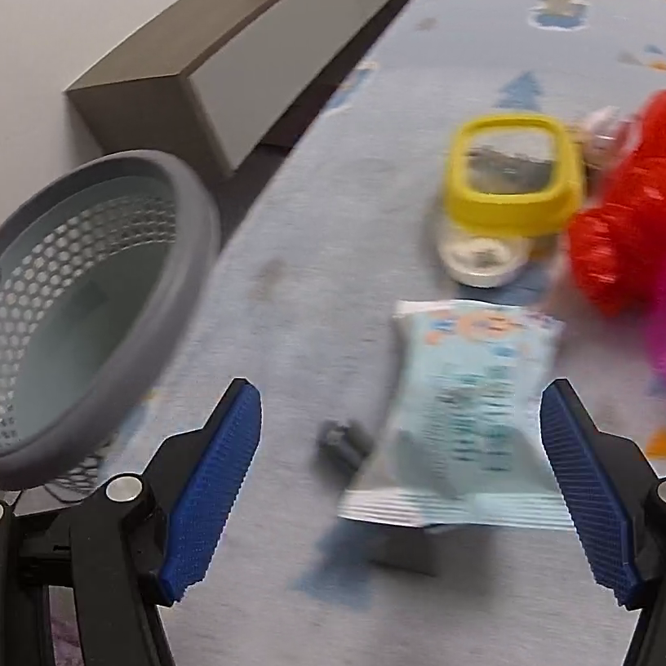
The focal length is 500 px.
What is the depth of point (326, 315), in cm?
24.0
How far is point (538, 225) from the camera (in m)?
0.23
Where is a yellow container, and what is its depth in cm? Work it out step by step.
Location: (530, 212)
Edges: (447, 171), (582, 178)
Span in the image = √((582 − 447)² + (178 − 171)²) = 135 px
True span ≈ 6.6 cm
Distance = focal length × true span ÷ span in the image = 500 × 6.6 ÷ 135 = 24.4 cm
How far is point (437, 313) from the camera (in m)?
0.20
